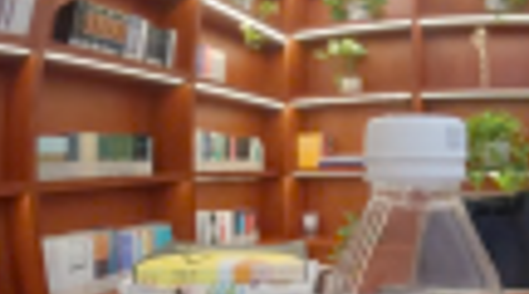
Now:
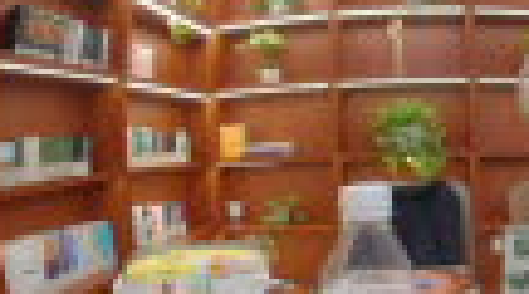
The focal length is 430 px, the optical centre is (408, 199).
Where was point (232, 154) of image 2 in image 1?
[309, 164]
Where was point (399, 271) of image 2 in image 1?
[468, 287]
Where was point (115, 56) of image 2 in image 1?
[182, 56]
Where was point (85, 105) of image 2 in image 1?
[152, 105]
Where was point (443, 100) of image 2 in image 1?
out of view
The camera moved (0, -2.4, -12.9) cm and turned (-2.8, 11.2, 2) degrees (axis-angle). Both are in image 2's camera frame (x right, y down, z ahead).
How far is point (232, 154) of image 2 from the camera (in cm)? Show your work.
Same point in image 1: (309, 164)
Lens distortion: too large to triangulate
Estimated depth ≈ 247.1 cm
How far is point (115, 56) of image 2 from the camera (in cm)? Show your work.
Same point in image 1: (182, 56)
Lens distortion: too large to triangulate
Estimated depth ≈ 151.5 cm
